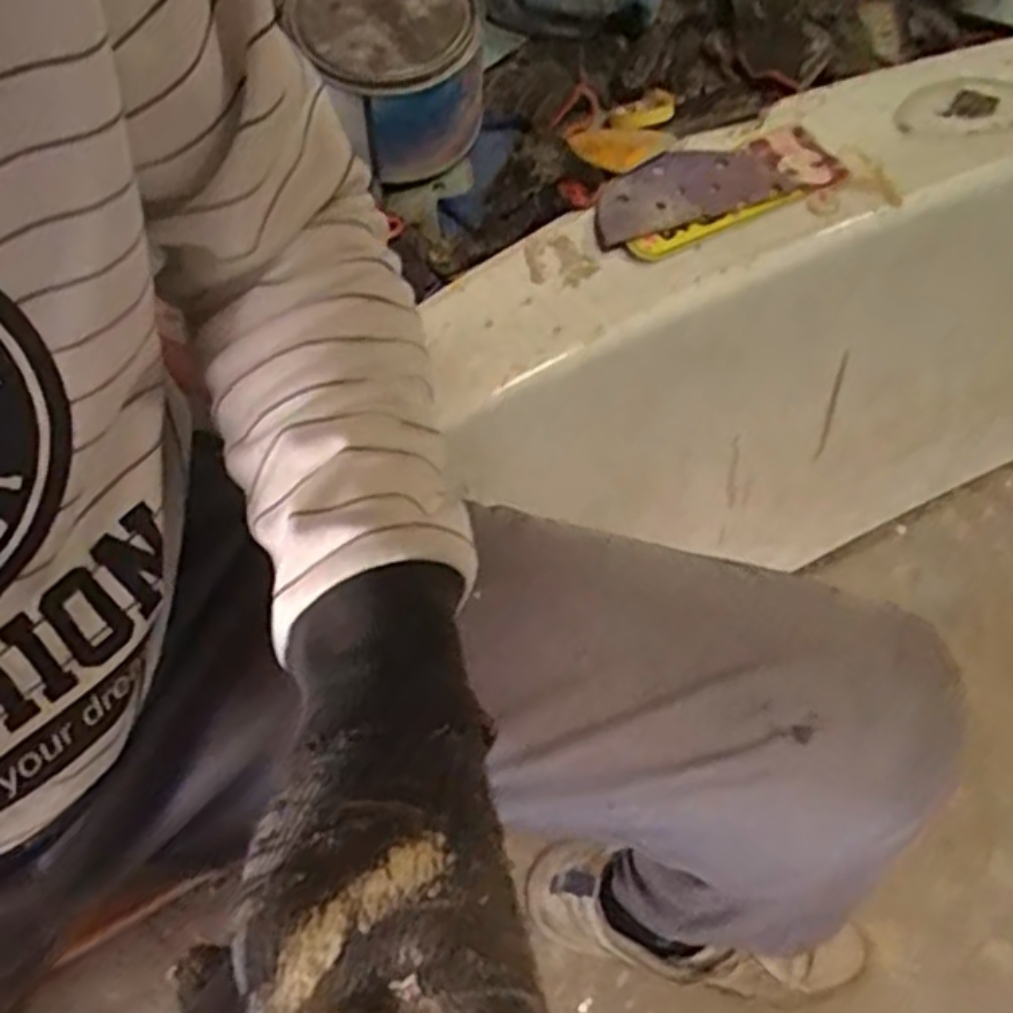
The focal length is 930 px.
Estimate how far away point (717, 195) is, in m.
0.581
